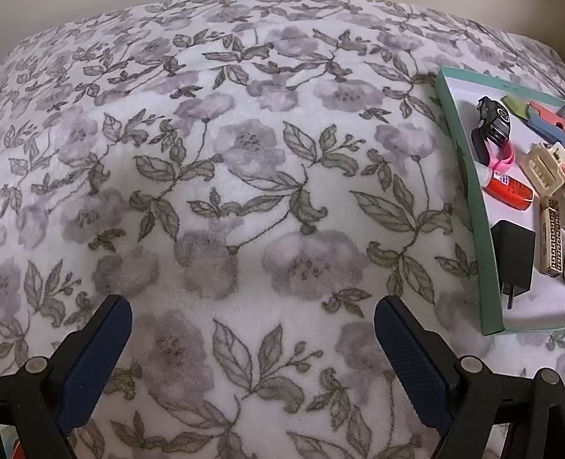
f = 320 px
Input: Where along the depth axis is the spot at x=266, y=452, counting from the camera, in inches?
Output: 7.1 inches
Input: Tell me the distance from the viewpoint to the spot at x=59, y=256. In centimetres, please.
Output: 24.6 centimetres
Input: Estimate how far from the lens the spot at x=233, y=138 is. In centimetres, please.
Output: 29.8 centimetres
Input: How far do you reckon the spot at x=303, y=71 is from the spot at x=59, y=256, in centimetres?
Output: 33.1 centimetres
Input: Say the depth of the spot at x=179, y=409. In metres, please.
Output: 0.192 metres
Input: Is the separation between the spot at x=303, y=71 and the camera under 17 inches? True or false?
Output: true
